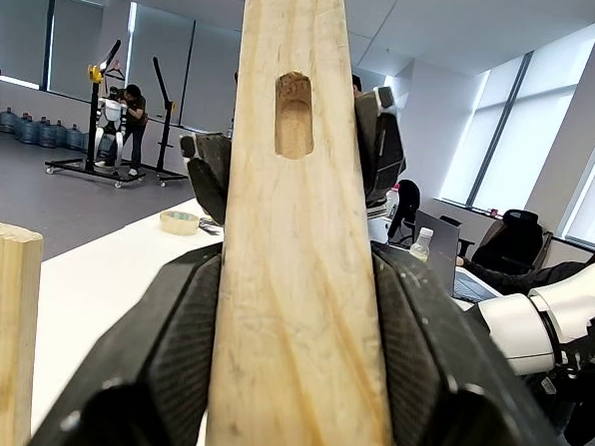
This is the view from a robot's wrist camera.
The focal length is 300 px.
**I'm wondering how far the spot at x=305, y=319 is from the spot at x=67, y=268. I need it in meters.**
About 0.698 m, straight-line.

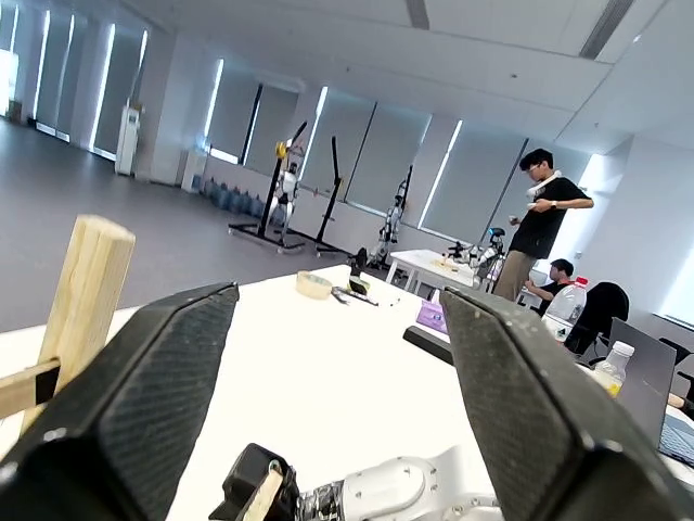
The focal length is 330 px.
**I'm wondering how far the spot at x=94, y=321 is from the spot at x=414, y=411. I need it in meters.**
About 0.505 m, straight-line.

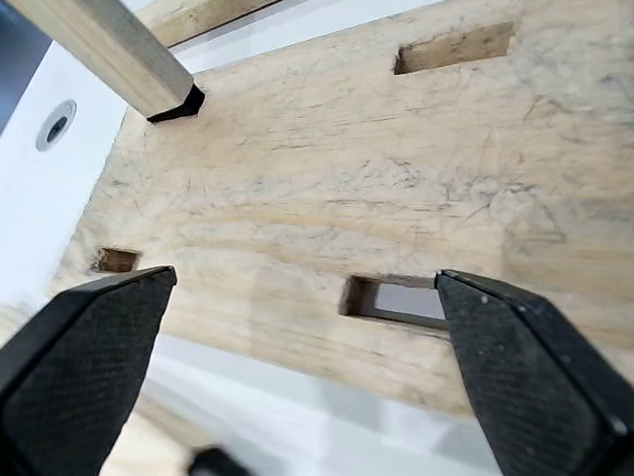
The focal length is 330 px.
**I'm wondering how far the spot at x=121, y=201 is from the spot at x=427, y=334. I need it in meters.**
About 0.173 m, straight-line.

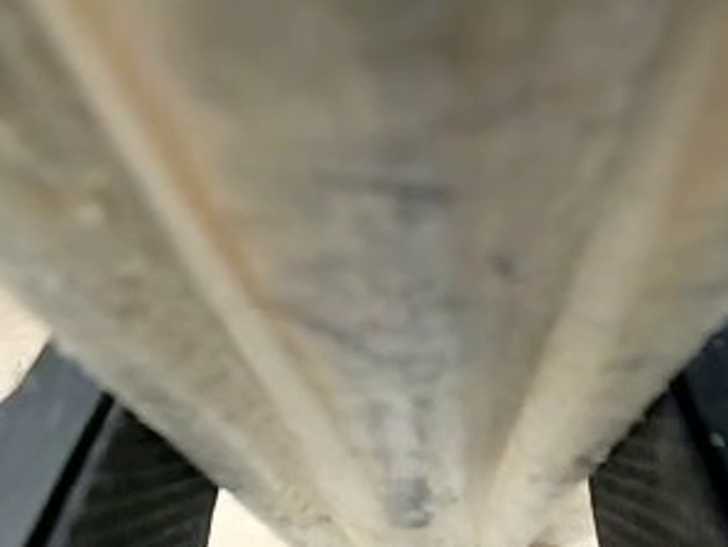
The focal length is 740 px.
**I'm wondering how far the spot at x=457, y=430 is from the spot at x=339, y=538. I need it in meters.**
About 0.036 m, straight-line.

